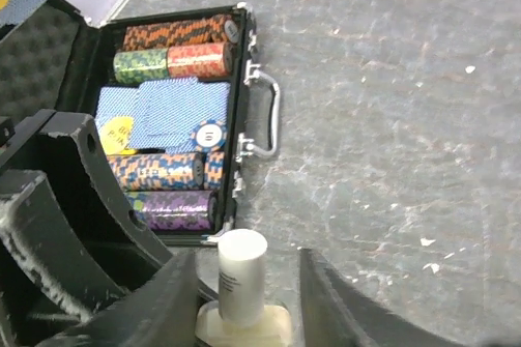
How big is the gap between the gripper tips and the white cap? A rough figure will do.
1 centimetre.
What distance is the small bottle from the camera at?
(A) 10 centimetres
(B) 15 centimetres
B
